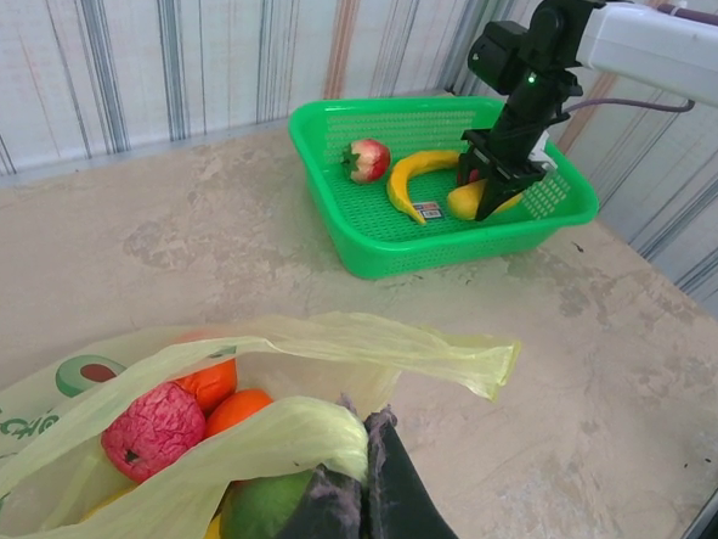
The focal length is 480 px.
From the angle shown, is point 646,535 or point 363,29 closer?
point 646,535

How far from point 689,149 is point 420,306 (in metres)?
0.473

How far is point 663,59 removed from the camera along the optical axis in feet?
1.352

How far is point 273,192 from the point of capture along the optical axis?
0.635 metres

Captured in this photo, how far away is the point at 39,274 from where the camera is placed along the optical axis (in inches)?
19.05

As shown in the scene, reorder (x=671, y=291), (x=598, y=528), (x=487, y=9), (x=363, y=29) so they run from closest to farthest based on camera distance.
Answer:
(x=598, y=528), (x=671, y=291), (x=363, y=29), (x=487, y=9)

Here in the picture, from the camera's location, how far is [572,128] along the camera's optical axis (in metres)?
0.810

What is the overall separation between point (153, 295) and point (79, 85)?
0.913 feet

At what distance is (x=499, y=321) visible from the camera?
1.900 feet

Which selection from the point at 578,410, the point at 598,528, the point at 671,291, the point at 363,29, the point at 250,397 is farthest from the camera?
the point at 363,29

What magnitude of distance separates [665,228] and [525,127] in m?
0.361

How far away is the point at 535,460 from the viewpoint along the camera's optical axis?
0.475m

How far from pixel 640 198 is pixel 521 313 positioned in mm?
340

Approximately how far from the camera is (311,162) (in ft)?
1.772

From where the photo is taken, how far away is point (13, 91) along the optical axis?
523 mm

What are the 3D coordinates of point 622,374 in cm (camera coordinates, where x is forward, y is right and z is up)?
(57.0, 31.9, -12.7)

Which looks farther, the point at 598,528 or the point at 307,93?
the point at 307,93

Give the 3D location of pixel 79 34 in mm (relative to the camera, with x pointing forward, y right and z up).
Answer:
(522, -311, 261)

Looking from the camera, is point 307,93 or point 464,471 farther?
point 307,93

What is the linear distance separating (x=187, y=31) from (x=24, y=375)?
437 millimetres

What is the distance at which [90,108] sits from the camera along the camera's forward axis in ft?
1.919

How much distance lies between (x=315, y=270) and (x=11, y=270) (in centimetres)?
31.7

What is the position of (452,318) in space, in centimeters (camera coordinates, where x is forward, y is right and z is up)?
(56.7, 11.2, -5.8)
